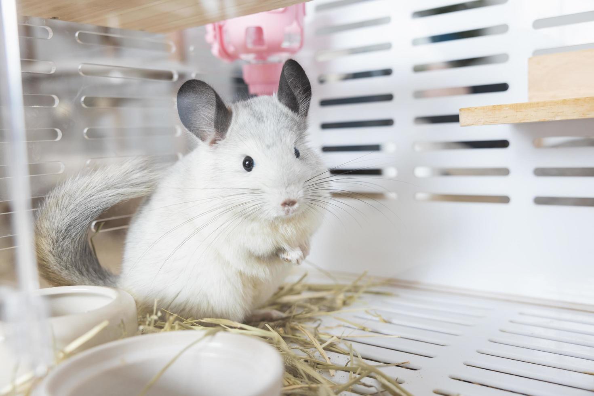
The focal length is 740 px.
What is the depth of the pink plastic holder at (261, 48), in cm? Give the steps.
Endpoints: (205, 36), (304, 36)
Actual size ≈ 9.3 cm
Apparent size = 304 - 205 = 99 px
Depth = focal length × actual size / apparent size = 740 × 9.3 / 99 = 69.5 cm
